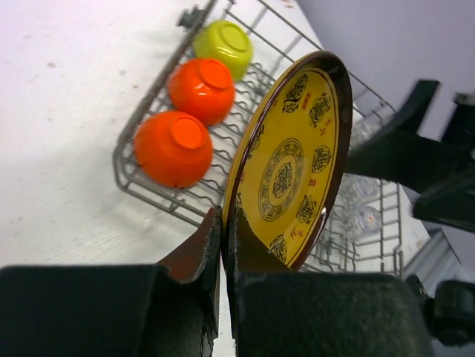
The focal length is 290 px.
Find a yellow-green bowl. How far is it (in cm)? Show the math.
Pixel: (223, 41)
Edge pixels: (201, 31), (250, 62)
Size in the image = sqrt((250 - 201)**2 + (62 - 31)**2) = 58 px
True size ~ 9.7 cm
Depth = focal length * true size / size in the image = 290 * 9.7 / 58 = 48.5 cm
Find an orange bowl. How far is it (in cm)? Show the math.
Pixel: (172, 143)
Edge pixels: (146, 121), (202, 177)
Size in the image = sqrt((202 - 146)**2 + (177 - 121)**2) = 79 px
True size ~ 10.3 cm
Depth = focal length * true size / size in the image = 290 * 10.3 / 79 = 37.8 cm
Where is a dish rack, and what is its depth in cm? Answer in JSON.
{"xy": [375, 252], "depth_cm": 57.1}
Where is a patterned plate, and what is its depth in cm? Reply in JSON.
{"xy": [291, 154], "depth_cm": 20.3}
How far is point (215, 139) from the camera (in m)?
0.469
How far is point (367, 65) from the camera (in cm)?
73.2
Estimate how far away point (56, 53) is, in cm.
38.9
